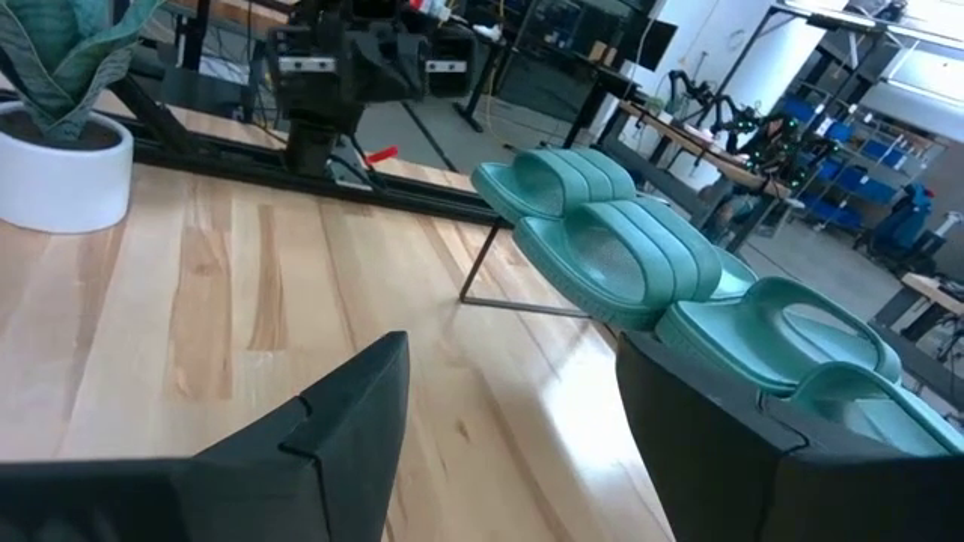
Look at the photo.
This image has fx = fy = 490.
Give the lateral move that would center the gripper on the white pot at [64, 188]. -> left 0.342 meters
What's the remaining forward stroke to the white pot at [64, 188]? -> 0.287 meters
